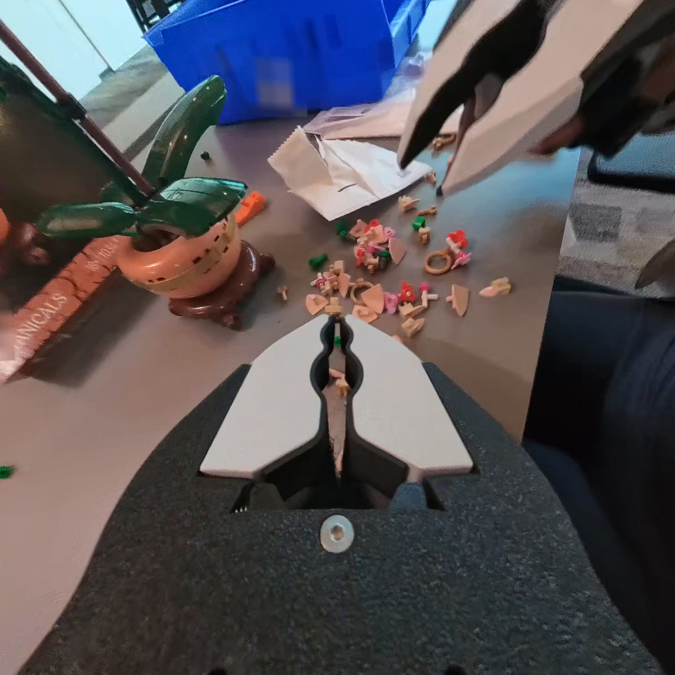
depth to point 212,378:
8 inches
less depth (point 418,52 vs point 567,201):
point 567,201
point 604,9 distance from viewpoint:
4 inches
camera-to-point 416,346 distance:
7 inches
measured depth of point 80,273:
9 inches
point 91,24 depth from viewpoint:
130 inches
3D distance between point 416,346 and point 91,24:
222 inches
